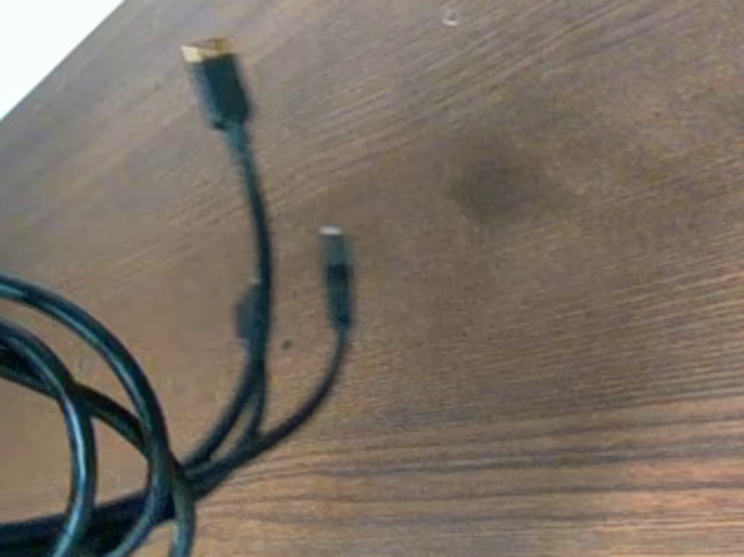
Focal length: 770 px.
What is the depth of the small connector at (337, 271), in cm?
38.5
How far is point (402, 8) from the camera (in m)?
0.37
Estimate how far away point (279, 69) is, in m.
0.44
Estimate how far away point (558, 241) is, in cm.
28.9
